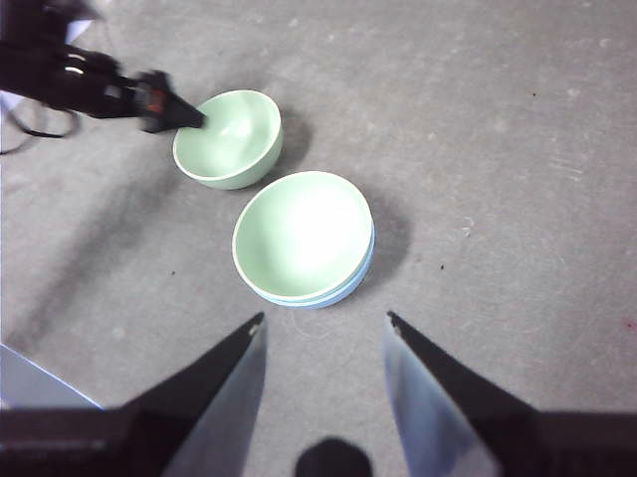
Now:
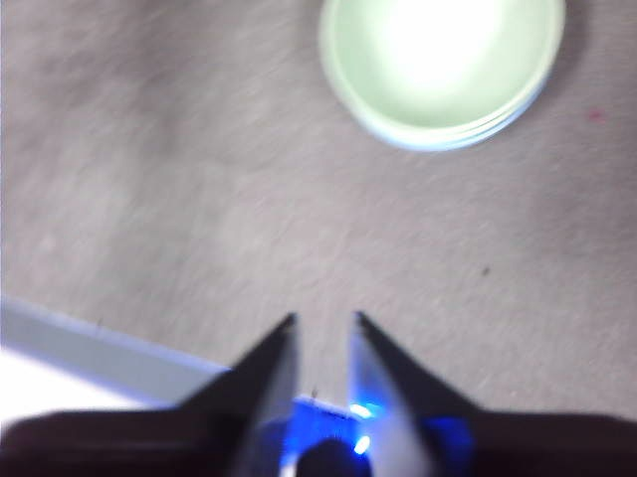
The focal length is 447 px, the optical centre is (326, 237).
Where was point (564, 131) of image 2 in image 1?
[603, 333]
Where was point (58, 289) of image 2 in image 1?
[112, 377]
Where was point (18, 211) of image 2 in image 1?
[99, 297]
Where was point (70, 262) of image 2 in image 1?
[132, 354]
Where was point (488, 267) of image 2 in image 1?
hidden
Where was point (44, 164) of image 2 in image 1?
[138, 263]
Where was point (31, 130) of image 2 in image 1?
[135, 233]
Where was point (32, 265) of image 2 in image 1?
[95, 349]
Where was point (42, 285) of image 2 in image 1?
[98, 370]
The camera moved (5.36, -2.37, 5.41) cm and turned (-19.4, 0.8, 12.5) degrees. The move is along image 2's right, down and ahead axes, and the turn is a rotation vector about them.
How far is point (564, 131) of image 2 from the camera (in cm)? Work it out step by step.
In image 1: (603, 333)
Lens distortion: small
With the camera's turn undone = (603, 333) rotated by (19.4, -0.8, -12.5) degrees = (594, 119)
Disparity in x = 594 − 564 = 30 px
Pixels from centre = 594 − 326 = 268 px
Depth = (focal length × move right − pixels from centre × move ahead) / disparity = (447 × 5.36 − 268 × 5.41) / 30 = (2395.92 − 1449.88) / 30 = 946.04 / 30 = 31.5 cm
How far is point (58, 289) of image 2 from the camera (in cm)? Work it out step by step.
In image 1: (112, 377)
Lens distortion: small
With the camera's turn undone = (112, 377) rotated by (19.4, -0.8, -12.5) degrees = (135, 264)
Disparity in x = 135 − 58 = 77 px
Pixels from centre = 135 − 326 = -191 px
Depth = (focal length × move right − pixels from centre × move ahead) / disparity = (447 × 5.36 − (-191) × 5.41) / 77 = (2395.92 − (-1033.31)) / 77 = 3429.23 / 77 = 44.5 cm
